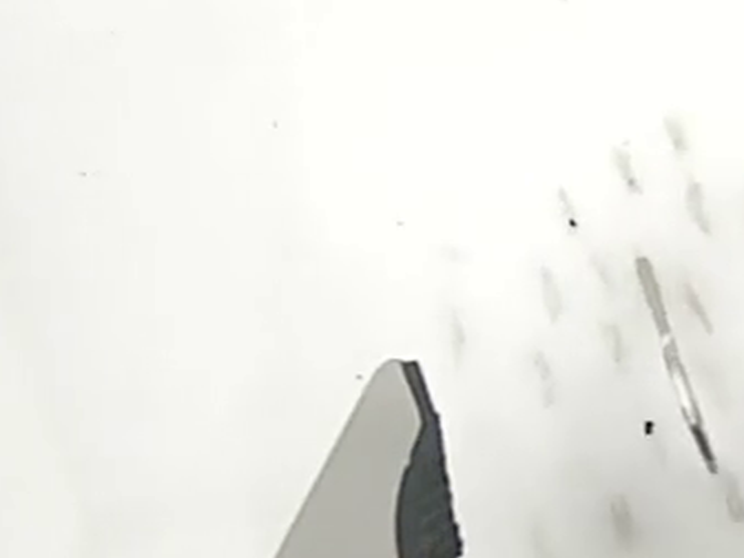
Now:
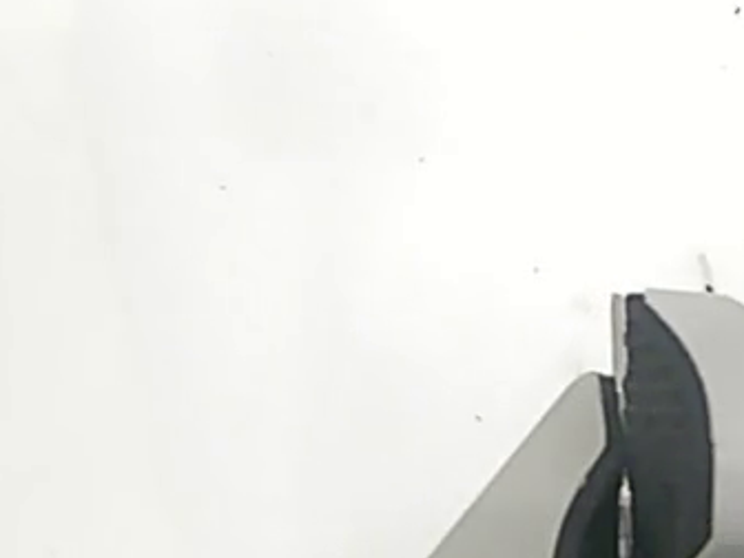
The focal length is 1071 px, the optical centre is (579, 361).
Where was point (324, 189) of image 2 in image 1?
[177, 185]
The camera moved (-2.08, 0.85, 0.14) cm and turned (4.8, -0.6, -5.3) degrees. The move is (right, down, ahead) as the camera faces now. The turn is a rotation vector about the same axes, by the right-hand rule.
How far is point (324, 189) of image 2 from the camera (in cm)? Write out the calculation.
Same point in image 1: (177, 185)
Lens distortion: small
Without the rotation = (177, 185) rotated by (-4.8, 0.6, 5.3) degrees = (208, 241)
Disparity in x = 208 - 324 = -116 px
Pixels from centre = 208 - 579 = -371 px
Depth = (focal length * move right - pixels from centre * move ahead) / disparity = (1071 * (-2.08) - (-371) * 0.14) / (-116) = (-2227.68 - (-51.94)) / (-116) = -2175.74 / (-116) = 18.8 cm
